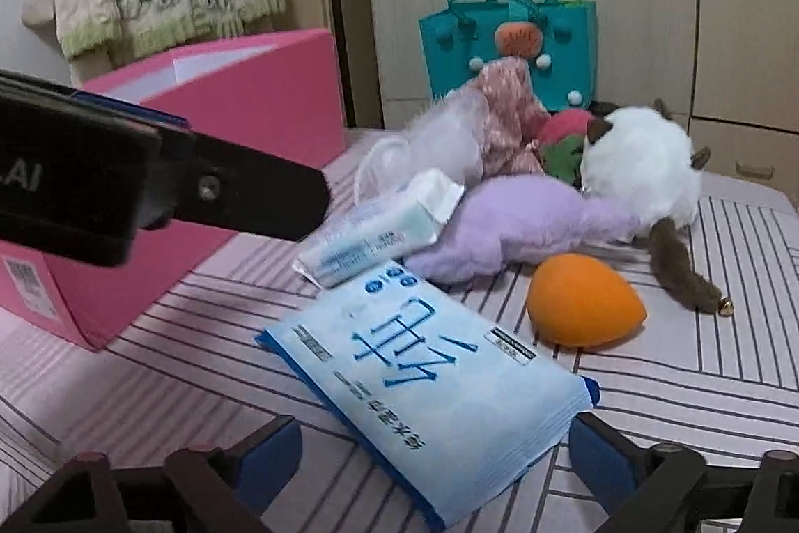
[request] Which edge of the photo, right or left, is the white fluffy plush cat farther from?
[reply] left
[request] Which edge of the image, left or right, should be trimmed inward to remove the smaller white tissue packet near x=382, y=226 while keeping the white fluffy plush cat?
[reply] left
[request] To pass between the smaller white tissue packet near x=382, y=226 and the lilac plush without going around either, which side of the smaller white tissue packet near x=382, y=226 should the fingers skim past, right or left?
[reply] right
